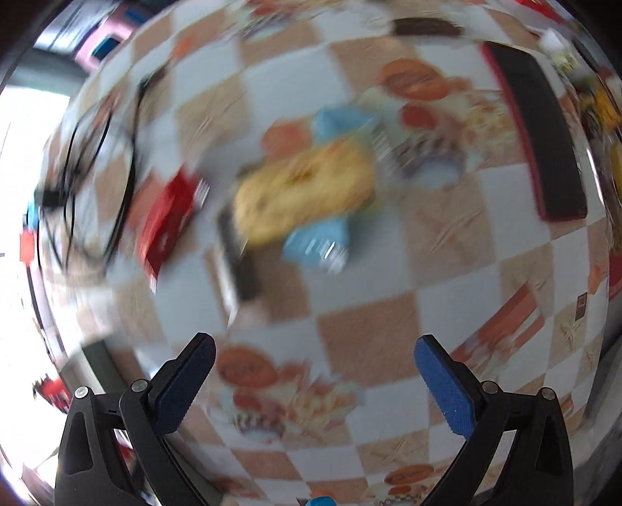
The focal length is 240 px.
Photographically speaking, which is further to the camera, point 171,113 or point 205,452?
point 205,452

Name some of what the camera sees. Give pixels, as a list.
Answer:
- blue wrapper (319,241)
- red snack pack (167,222)
- yellow snack (303,191)

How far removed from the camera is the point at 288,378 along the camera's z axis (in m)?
0.207

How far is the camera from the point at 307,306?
0.633 feet

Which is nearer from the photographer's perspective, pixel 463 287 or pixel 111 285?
pixel 463 287

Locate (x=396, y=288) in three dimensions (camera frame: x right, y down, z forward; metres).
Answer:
(0.065, 0.017, 0.180)

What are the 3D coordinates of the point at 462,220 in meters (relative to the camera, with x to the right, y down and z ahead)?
(0.119, -0.036, 0.163)

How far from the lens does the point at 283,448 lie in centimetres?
22.7

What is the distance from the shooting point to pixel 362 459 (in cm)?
21.3

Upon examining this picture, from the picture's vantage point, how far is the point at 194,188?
0.181 meters

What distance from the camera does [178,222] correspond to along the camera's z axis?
187mm

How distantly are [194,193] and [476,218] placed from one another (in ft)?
0.775

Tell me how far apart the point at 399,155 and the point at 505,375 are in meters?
0.244

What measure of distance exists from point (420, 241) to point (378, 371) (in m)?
0.117

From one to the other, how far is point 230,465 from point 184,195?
0.365m

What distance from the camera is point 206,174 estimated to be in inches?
7.30

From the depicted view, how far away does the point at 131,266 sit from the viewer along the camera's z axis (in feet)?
0.701
